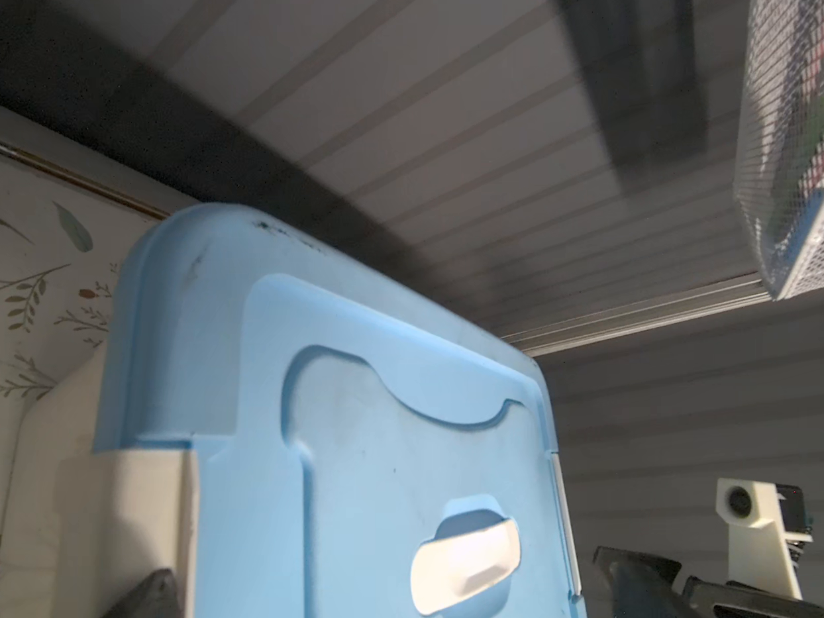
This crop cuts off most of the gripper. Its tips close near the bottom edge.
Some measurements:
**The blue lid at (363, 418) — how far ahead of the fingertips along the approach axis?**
0.079 m

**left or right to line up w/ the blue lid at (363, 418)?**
Left

